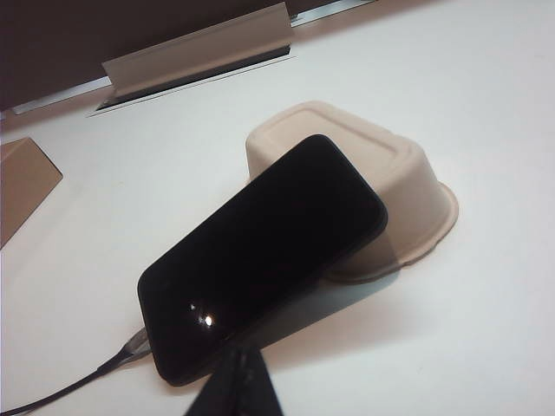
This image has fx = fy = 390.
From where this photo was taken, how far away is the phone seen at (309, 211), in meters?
0.229 m

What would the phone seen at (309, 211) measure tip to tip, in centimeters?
16.1 cm

